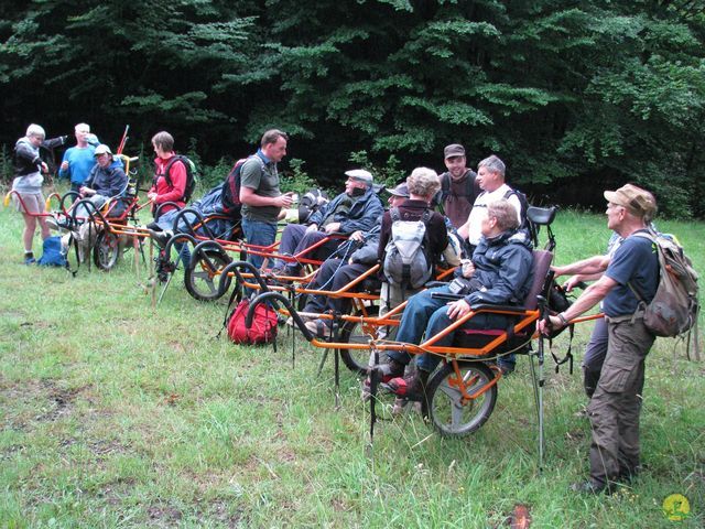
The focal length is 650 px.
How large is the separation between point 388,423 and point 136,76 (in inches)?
649

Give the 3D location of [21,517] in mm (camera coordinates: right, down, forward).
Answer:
(-1597, 1219, 3139)

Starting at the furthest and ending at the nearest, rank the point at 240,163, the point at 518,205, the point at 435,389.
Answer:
the point at 240,163, the point at 518,205, the point at 435,389

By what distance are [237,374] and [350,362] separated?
0.92 metres

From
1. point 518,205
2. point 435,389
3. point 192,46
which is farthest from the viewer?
point 192,46

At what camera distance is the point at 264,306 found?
5.85 meters

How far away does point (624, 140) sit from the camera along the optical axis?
62.0 ft

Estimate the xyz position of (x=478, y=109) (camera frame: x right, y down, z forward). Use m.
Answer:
(3.28, -4.03, 16.94)

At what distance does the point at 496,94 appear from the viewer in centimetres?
1680

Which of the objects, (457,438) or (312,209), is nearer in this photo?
(457,438)

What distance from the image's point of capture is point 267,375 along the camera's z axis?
17.0 ft

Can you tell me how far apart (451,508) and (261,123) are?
1545 centimetres

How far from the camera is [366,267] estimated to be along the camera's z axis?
5500 millimetres

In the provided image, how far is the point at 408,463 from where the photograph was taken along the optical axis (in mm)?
3777

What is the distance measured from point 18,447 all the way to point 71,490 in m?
0.70

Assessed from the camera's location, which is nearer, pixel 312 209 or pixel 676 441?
pixel 676 441

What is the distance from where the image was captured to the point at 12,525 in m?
3.07

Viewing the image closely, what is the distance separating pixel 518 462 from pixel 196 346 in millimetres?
3068

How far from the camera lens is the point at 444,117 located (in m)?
16.2

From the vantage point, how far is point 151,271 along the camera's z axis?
7.20 metres

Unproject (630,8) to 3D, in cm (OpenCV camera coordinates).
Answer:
(837, -771, 1959)

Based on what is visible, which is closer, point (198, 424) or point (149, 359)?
point (198, 424)

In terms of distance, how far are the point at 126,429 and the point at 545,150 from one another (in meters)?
17.6
